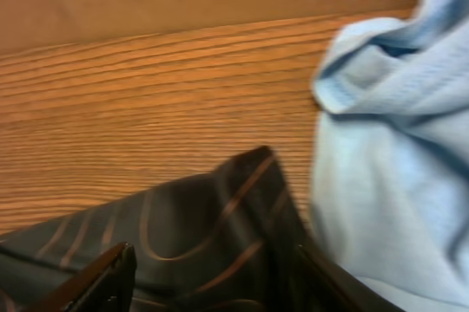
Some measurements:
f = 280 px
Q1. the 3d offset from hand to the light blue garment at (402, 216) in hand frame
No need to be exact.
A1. The light blue garment is 7 cm to the right, 1 cm up and 1 cm forward.

